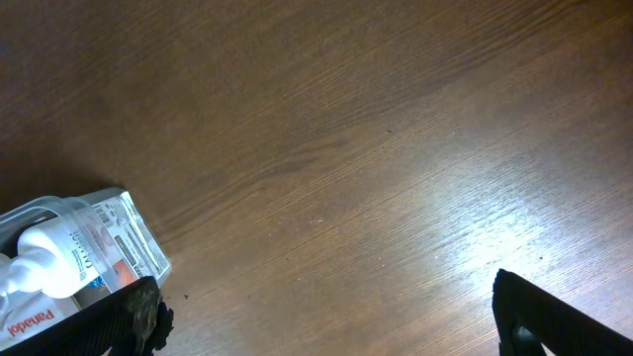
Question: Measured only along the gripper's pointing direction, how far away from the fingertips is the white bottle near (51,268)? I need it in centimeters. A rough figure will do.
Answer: 12 cm

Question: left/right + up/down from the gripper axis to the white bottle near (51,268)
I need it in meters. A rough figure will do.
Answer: 0.20 m left, then 0.09 m down

